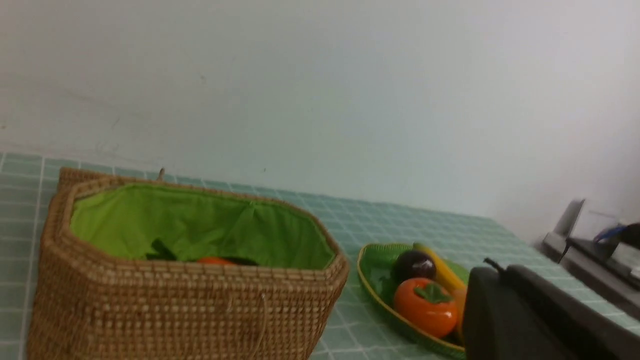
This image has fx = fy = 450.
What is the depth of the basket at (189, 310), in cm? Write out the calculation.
Actual size ≈ 24.6 cm
Edge pixels: (39, 262), (335, 302)
Apparent size = √((335 - 39)² + (302 - 262)²) = 299 px
Distance = focal length × actual size / apparent size = 450 × 24.6 / 299 = 37.0 cm
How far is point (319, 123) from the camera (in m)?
0.863
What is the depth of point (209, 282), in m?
0.355
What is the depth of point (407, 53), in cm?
86.4
